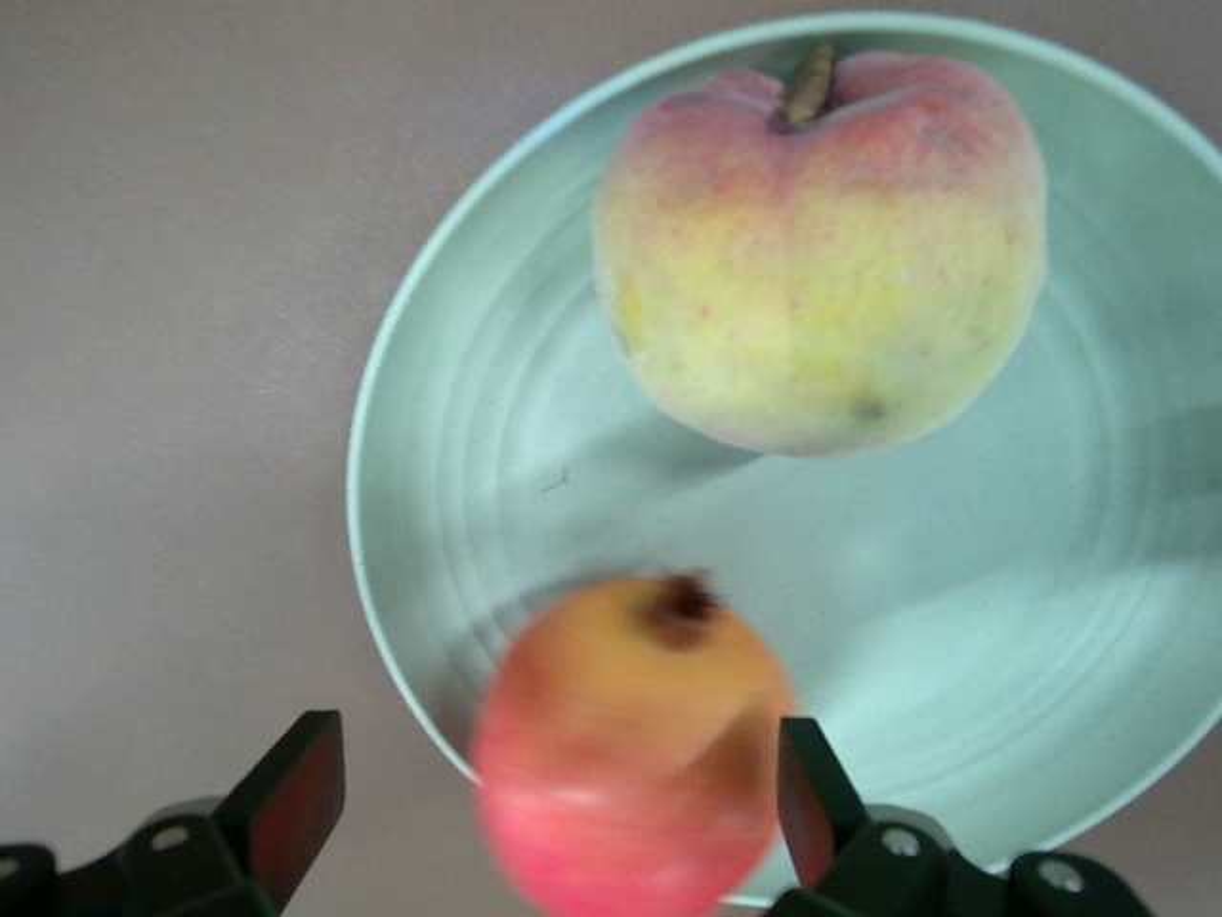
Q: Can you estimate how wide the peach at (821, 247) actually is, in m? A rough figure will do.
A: 0.08
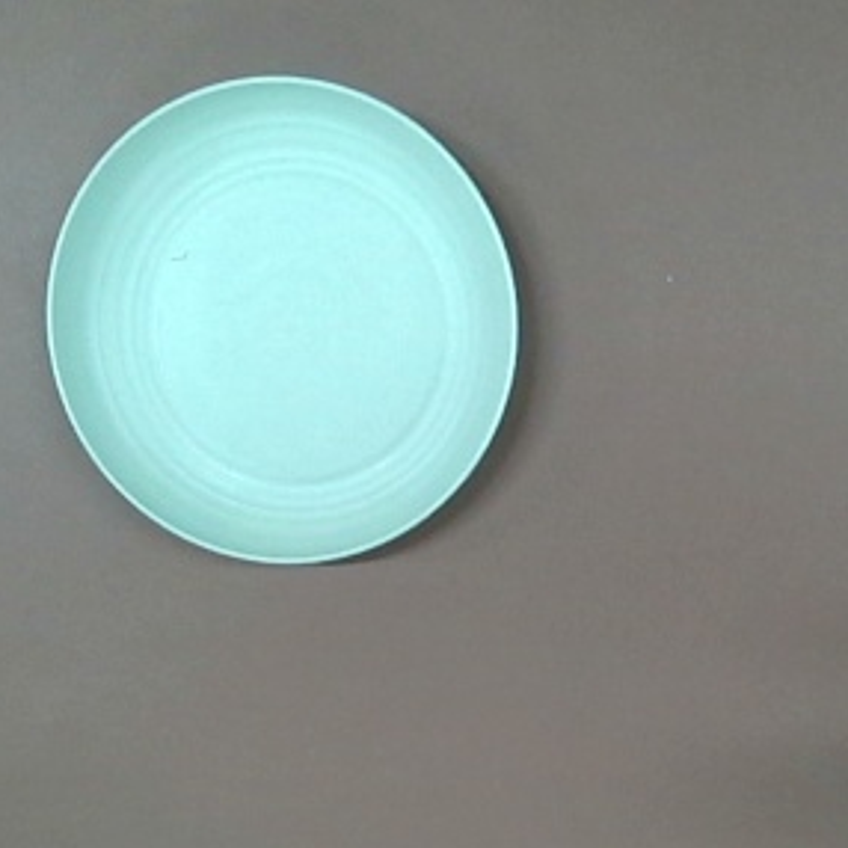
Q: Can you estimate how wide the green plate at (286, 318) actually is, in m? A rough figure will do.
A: 0.23
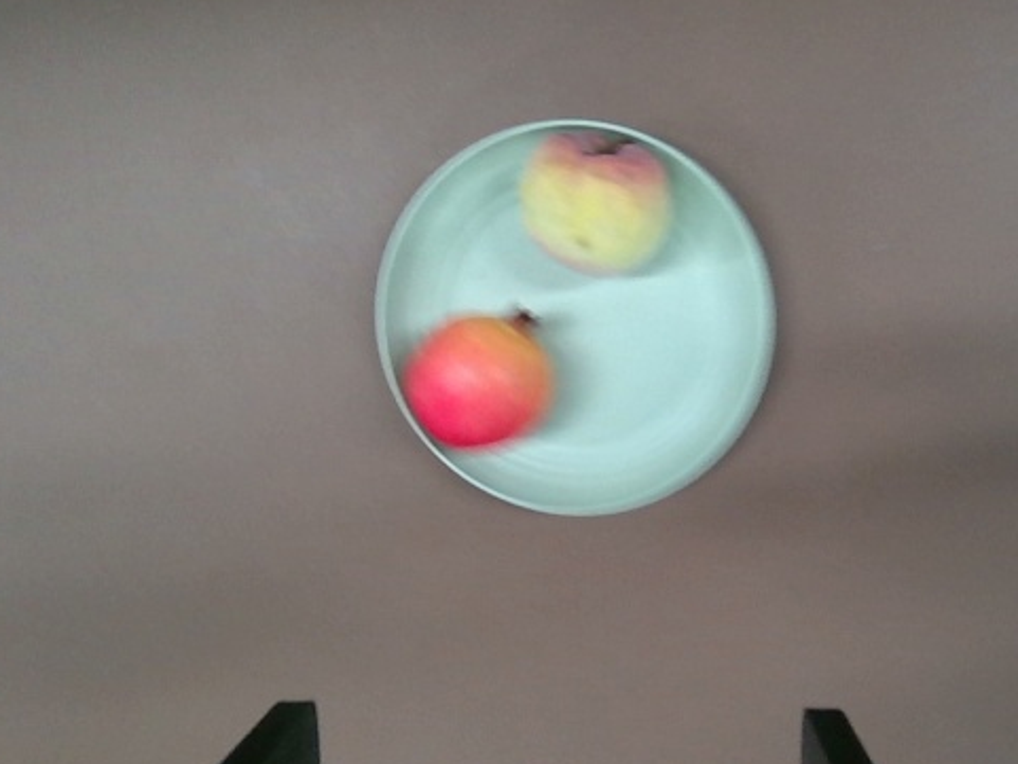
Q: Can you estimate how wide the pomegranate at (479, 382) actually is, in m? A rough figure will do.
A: 0.08
